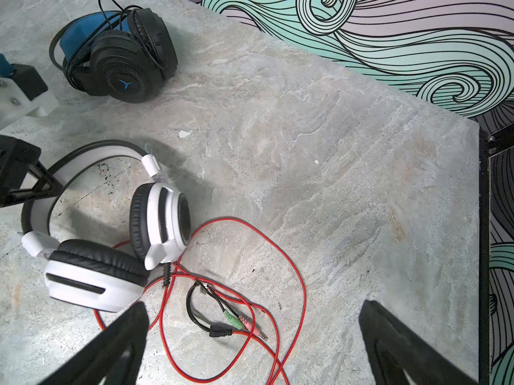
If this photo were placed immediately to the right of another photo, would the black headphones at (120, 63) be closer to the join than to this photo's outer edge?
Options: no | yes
yes
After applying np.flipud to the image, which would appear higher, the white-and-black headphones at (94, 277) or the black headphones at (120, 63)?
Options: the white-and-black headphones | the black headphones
the white-and-black headphones
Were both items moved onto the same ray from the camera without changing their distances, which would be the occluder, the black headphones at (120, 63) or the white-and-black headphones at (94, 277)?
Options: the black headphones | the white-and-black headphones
the white-and-black headphones
